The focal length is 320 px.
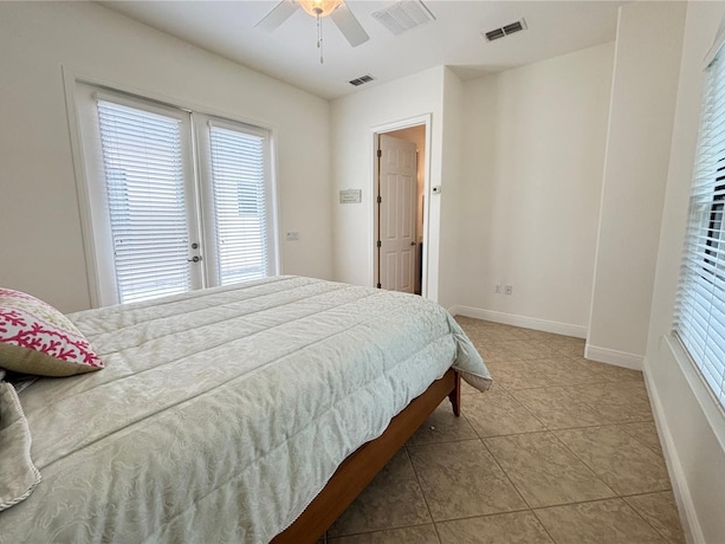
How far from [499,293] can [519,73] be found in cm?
238

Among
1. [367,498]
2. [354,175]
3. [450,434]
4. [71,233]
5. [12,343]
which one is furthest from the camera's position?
[354,175]

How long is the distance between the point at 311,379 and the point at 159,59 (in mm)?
3130

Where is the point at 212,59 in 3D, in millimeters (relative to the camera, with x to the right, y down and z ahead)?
(-1421, -2007, 3053)

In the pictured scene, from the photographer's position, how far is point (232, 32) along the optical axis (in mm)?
2738

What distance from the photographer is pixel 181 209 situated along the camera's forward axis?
9.83ft

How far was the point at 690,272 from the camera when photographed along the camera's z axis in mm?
1641

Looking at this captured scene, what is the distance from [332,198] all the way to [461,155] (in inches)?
68.4

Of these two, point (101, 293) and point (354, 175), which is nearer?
point (101, 293)

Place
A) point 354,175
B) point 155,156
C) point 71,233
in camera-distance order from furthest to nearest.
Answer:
point 354,175, point 155,156, point 71,233

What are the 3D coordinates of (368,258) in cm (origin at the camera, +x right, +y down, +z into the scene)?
(7, -18, 418)

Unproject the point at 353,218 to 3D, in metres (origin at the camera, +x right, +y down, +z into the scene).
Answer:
(-0.13, -0.71, 4.25)

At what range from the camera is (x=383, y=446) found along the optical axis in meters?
1.32

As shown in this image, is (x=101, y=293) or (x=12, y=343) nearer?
(x=12, y=343)

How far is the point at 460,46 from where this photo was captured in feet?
9.71

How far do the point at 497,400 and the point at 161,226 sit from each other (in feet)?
10.0

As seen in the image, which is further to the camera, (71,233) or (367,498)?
(71,233)

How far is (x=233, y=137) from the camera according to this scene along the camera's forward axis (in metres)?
3.34

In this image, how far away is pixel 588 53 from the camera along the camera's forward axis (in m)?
2.99

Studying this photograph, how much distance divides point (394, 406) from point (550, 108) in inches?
136

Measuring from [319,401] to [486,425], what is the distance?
4.45 feet

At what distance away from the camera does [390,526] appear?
1.30m

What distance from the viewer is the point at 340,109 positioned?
420 centimetres
